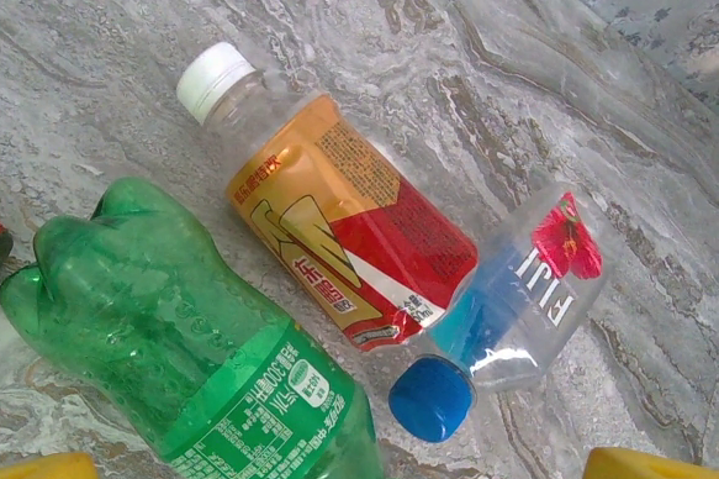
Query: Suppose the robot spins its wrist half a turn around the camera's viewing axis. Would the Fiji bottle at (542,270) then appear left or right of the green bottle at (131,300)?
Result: Left.
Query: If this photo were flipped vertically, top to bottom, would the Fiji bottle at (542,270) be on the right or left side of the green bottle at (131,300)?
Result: Right.
